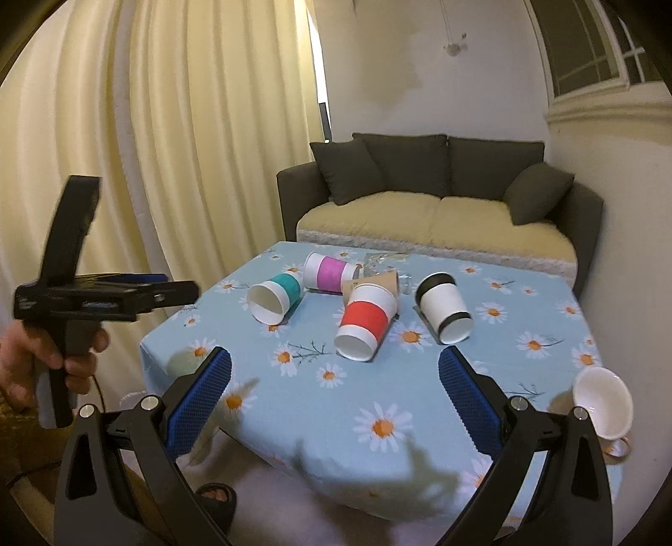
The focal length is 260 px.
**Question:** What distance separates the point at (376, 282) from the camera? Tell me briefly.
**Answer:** 15.1 in from the camera.

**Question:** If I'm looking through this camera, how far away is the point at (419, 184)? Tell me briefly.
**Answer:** Around 49.0 in.

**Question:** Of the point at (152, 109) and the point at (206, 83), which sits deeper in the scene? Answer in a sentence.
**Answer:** I think the point at (206, 83).

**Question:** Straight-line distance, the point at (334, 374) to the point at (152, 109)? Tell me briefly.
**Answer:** Somewhere around 40.6 in.

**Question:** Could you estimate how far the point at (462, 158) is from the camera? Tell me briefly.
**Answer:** Close to 43.4 in.

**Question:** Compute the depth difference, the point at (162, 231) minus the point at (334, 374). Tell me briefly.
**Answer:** 18.3 in farther.

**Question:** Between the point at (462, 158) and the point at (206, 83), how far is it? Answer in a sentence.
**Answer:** I get 49.9 in.

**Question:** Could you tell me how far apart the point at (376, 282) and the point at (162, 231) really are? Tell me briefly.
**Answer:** Best guess: 32.2 in.

